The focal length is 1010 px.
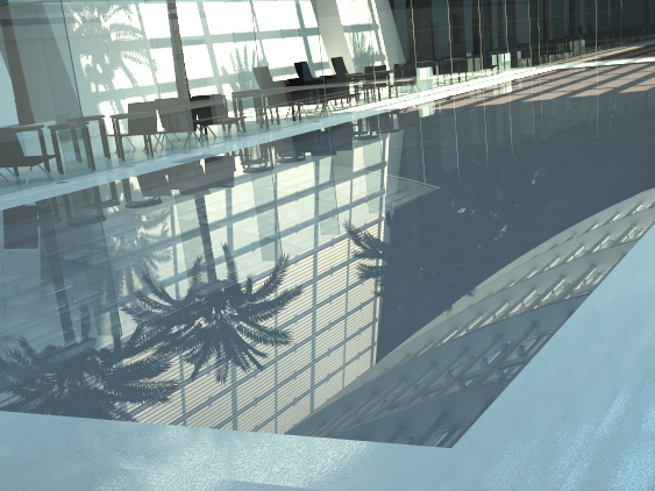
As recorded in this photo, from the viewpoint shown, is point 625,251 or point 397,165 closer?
point 625,251

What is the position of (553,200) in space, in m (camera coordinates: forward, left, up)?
(9.98, -2.20, 0.43)

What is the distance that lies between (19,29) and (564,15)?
2783 centimetres

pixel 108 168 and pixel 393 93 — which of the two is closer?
pixel 108 168

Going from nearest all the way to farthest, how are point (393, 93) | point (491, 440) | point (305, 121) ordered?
1. point (491, 440)
2. point (305, 121)
3. point (393, 93)

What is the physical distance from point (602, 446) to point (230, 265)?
16.3 feet

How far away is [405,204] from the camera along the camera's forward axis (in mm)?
10719

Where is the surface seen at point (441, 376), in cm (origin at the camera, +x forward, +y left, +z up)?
(509, -58, -66)

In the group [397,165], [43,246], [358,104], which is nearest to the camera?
[43,246]

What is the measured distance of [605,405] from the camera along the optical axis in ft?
14.3

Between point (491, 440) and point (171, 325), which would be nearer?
point (491, 440)

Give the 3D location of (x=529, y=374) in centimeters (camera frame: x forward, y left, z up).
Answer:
(496, -100, -63)

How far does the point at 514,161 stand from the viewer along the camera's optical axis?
1328cm

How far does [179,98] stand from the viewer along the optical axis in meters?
19.1

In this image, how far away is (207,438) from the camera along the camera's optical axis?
4554mm

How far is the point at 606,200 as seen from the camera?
9.67 meters

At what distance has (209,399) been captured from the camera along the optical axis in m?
5.11

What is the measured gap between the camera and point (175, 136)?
19.0 meters

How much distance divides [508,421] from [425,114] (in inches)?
740

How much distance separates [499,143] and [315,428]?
37.7ft

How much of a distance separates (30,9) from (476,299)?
11360 millimetres

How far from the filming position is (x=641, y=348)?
510cm

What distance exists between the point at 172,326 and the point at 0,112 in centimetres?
958
